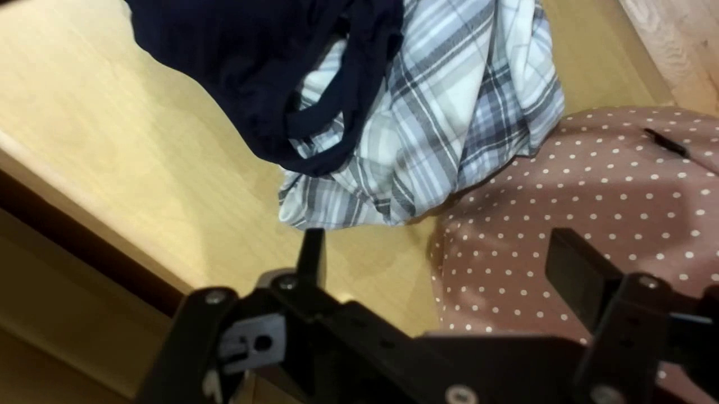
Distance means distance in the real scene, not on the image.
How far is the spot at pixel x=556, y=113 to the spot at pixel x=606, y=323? 27.3 cm
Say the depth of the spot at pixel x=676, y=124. 32.6 cm
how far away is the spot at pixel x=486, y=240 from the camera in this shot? 35.3 cm
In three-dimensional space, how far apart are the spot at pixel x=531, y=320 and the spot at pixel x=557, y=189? 11.1 cm
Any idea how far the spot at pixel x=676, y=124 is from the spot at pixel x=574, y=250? 26.7 cm
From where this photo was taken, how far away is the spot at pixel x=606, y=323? 9.2 cm
